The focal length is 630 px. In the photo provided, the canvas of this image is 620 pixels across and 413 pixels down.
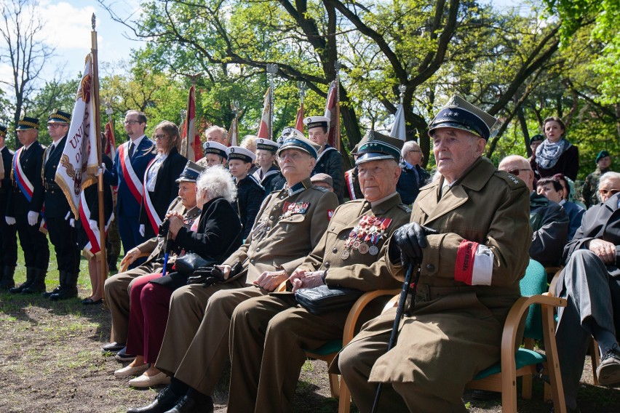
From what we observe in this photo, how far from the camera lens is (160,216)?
6.64m

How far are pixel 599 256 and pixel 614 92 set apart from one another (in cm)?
1442

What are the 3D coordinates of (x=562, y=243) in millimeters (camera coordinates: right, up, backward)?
(1701, -253, -4258)

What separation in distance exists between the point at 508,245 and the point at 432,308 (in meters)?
0.46

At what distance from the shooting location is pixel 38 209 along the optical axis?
8219mm

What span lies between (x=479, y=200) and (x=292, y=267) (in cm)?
144

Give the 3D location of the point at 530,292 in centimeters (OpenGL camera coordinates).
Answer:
(121, -47, -346)

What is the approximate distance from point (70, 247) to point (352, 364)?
585 centimetres

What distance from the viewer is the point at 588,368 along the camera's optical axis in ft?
15.3

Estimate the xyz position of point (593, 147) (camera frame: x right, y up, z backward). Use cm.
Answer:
(1152, 238, -2566)

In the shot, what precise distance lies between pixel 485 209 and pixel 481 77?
642 inches

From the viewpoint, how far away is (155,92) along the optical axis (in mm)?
38031

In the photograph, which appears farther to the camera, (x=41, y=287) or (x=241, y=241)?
(x=41, y=287)

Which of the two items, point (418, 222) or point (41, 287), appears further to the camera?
point (41, 287)

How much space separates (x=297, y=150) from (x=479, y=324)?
6.67ft

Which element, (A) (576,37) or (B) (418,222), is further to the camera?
(A) (576,37)

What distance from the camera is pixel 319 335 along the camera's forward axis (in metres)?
3.48

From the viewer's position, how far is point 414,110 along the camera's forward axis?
20750 mm

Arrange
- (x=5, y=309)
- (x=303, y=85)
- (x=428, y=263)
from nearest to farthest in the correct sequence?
1. (x=428, y=263)
2. (x=5, y=309)
3. (x=303, y=85)

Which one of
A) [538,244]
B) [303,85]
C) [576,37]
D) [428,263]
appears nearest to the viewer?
[428,263]

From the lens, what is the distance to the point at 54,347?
557 cm

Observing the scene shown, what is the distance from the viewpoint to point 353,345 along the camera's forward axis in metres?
2.99

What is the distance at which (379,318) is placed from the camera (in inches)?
124
